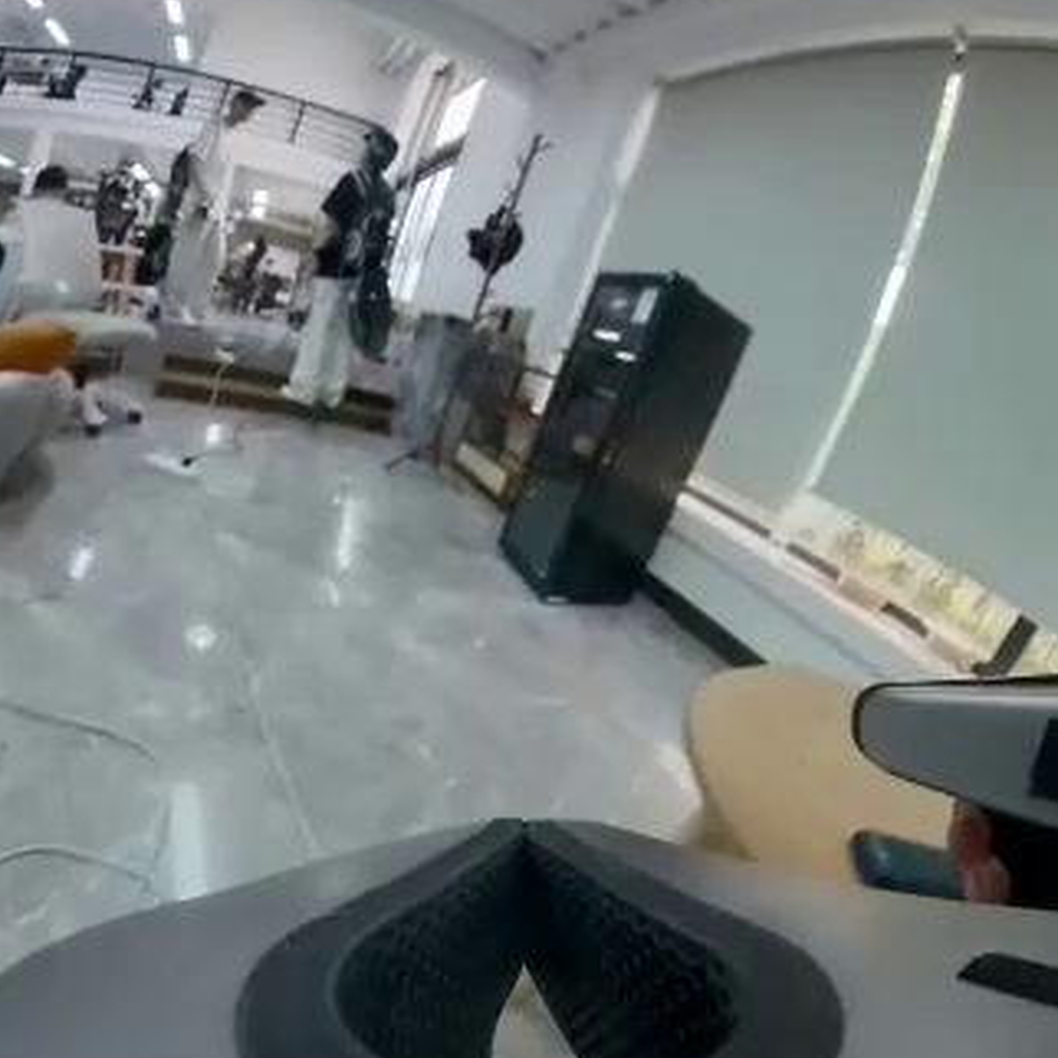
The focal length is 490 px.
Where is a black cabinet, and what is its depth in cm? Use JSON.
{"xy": [612, 432], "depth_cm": 138.8}
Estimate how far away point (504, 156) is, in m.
3.08
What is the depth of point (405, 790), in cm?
76.7
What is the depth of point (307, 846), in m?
0.61
